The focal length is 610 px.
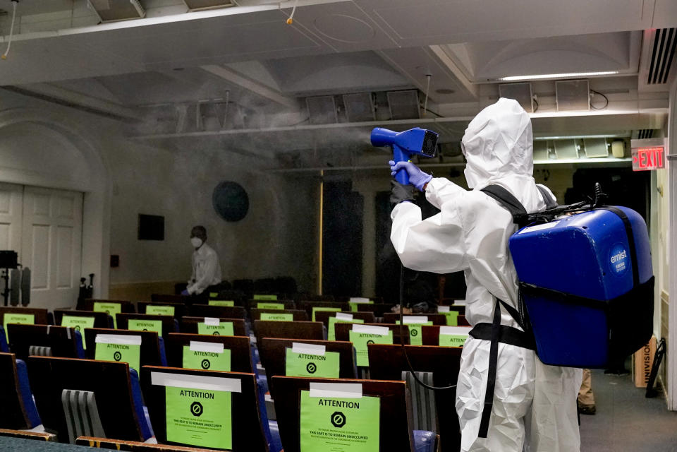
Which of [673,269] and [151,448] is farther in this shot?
[673,269]

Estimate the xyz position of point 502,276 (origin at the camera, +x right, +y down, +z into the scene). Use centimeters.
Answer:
(48, 15, 179)

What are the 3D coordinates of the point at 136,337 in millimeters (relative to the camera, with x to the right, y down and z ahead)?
(-956, 526, 2875)

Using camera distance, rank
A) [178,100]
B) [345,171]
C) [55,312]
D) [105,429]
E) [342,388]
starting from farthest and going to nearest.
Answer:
[345,171]
[178,100]
[55,312]
[105,429]
[342,388]

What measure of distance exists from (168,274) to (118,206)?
1317mm

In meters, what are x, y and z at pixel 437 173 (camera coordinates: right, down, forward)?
(1.64, -0.87, 10.07)

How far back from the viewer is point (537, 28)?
3.84 metres

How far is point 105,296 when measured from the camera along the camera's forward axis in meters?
7.73

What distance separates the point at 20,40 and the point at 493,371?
416cm

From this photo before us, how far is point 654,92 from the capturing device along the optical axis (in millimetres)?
5723

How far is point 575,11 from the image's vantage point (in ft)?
11.6

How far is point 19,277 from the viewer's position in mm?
6363

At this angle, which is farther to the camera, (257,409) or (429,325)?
(429,325)

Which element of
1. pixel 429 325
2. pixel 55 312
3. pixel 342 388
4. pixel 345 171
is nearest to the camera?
pixel 342 388

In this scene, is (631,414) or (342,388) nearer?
(342,388)

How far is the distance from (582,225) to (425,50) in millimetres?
3411

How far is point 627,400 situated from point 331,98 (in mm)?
4152

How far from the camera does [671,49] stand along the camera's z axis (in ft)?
14.3

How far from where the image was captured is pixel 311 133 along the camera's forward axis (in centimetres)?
733

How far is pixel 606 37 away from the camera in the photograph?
16.9 feet

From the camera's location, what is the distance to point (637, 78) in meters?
5.78

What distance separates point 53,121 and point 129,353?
16.1 ft

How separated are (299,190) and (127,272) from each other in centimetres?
290
